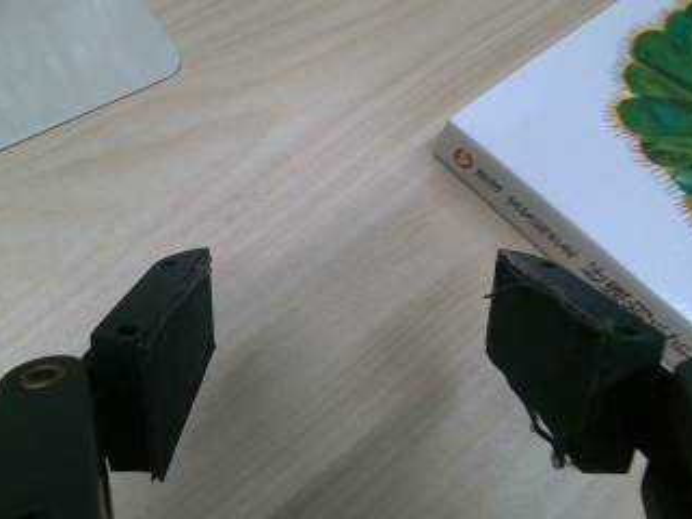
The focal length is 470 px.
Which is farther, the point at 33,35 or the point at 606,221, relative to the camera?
the point at 33,35

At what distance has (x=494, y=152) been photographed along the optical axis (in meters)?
0.131

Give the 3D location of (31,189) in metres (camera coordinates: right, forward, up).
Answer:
(-0.091, 0.128, 0.020)

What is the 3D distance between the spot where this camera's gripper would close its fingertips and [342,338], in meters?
0.015

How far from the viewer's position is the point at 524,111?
0.138 metres

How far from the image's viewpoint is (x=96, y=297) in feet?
0.383

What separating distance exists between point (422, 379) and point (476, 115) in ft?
0.246

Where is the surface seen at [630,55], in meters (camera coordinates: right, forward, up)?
(0.088, 0.152, 0.064)

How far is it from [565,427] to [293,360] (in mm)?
62

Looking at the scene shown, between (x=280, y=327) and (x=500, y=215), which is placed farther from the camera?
(x=500, y=215)

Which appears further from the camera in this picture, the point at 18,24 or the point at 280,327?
the point at 18,24

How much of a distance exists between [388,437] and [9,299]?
3.99 inches

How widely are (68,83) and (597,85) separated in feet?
0.543

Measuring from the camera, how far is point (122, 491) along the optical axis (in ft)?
0.317

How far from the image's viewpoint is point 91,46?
0.502 ft

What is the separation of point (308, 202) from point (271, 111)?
0.119 feet

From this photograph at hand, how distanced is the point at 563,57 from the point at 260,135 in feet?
0.317

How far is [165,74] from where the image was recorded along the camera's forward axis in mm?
151

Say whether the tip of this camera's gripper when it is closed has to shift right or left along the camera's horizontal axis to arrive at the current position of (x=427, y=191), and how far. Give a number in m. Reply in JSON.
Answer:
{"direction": "right", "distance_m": 0.022}

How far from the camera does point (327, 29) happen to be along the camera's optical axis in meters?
0.168

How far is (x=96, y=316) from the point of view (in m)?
0.115

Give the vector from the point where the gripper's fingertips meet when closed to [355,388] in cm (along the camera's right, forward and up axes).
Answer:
(0.0, 0.2, -2.5)

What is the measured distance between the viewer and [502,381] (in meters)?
0.119

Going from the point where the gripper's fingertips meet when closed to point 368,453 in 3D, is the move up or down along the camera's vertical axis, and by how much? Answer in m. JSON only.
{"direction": "down", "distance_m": 0.038}

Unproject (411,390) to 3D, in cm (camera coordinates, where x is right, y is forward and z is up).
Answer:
(1.6, 11.6, -3.2)
